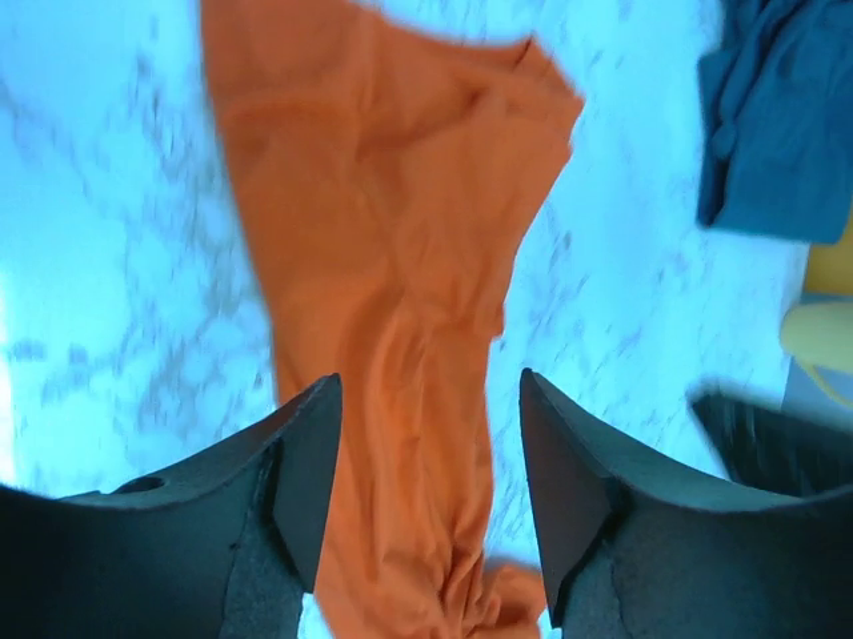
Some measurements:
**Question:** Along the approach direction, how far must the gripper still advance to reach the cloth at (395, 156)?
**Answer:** 19.9 centimetres

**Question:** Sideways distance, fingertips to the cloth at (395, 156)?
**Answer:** 2.2 centimetres to the left

